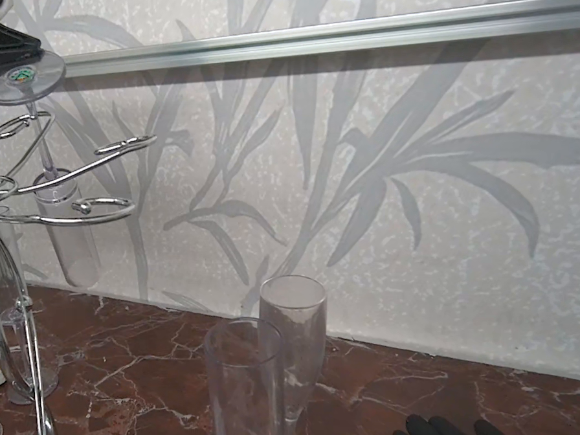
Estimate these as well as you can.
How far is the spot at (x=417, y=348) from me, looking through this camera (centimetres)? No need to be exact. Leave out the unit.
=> 69
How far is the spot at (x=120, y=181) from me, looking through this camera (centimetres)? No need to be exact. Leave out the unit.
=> 73
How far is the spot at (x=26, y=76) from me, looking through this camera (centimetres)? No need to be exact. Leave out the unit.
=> 31
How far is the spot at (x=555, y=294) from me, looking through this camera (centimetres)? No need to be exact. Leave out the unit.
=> 65
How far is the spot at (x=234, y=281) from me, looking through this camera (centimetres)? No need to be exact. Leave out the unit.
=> 74
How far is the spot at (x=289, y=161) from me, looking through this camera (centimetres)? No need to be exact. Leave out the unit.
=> 66
